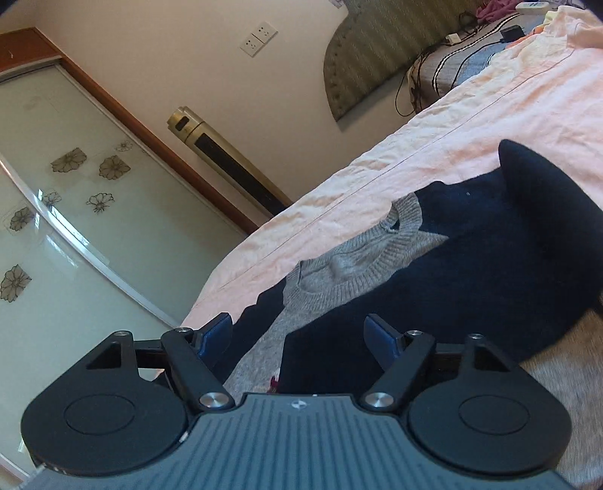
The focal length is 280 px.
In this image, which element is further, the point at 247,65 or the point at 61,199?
the point at 247,65

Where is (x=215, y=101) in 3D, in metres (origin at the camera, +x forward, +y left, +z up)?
(1.148, 0.391, 0.711)

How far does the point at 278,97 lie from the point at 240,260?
844mm

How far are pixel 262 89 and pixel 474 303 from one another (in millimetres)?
1237

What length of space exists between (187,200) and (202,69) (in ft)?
2.227

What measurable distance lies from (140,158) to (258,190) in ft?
2.235

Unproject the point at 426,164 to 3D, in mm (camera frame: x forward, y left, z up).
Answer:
(317, -162, 112)

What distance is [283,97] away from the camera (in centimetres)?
110.1

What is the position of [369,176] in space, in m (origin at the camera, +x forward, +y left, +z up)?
(0.421, -0.112, 0.119)

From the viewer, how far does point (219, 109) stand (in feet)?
3.837

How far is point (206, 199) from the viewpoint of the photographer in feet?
4.771

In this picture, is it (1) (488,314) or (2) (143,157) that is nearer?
(1) (488,314)

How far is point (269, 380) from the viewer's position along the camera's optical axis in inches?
10.86

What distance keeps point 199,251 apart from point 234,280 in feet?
2.501

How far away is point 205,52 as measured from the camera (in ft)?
3.298

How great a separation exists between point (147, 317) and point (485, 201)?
0.988 m

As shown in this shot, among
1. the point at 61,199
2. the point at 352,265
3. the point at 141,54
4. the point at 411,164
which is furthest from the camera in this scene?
the point at 141,54

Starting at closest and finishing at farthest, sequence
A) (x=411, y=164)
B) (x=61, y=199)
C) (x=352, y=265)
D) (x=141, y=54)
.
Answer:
(x=352, y=265), (x=411, y=164), (x=61, y=199), (x=141, y=54)

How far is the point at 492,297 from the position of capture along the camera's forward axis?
5.79 inches

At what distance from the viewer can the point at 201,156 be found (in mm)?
1118

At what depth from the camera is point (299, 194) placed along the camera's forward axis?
137.3 centimetres

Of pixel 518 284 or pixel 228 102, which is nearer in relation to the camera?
pixel 518 284

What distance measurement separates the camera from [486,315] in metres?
0.144
